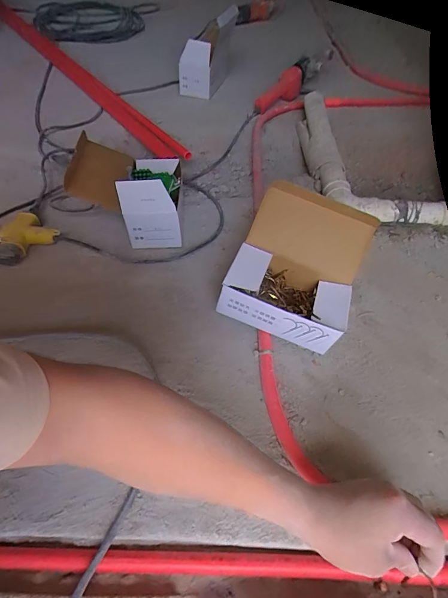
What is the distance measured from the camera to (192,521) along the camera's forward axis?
392 mm

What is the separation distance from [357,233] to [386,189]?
41.4cm

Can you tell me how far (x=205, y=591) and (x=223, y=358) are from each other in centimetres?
27.5

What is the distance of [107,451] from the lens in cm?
26.7

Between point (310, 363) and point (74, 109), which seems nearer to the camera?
point (310, 363)

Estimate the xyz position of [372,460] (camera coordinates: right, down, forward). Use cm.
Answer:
(18.8, 20.5, 43.0)

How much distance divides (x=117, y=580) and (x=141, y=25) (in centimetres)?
160.3

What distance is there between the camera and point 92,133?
87.3 centimetres

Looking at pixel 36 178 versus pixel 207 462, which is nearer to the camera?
pixel 207 462

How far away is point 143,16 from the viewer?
1.21 meters

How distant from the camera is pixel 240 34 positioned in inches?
41.31

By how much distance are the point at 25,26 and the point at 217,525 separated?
6.173ft

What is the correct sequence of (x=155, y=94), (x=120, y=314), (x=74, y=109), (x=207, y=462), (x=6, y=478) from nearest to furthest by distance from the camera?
1. (x=207, y=462)
2. (x=6, y=478)
3. (x=120, y=314)
4. (x=74, y=109)
5. (x=155, y=94)

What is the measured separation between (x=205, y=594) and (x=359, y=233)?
1.607ft

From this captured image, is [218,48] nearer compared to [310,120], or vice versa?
[310,120]

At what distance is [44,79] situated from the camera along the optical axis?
1022mm

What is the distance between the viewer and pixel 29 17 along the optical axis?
1.33m

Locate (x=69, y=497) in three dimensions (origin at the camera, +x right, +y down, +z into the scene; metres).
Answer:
(-0.184, 0.237, 0.405)

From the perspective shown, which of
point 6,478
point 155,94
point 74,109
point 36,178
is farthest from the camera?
point 155,94

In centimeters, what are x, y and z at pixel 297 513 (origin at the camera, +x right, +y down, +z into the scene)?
(6.8, 19.8, 31.3)

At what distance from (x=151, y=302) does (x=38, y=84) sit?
880 mm

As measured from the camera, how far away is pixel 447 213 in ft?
2.17

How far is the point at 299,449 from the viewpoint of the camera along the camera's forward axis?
43.8cm
